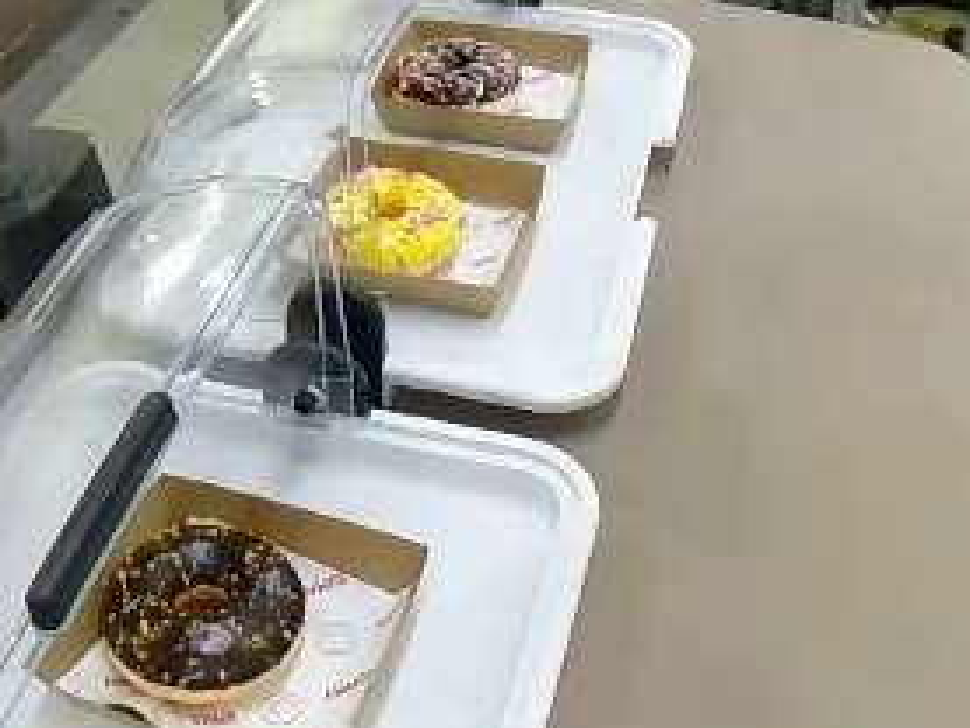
The physical width of the chocolate donut at 204,603 comes out to 8.9 cm.
The distance between the lens and the brown cardboard box at 365,551 is 59.3 cm.
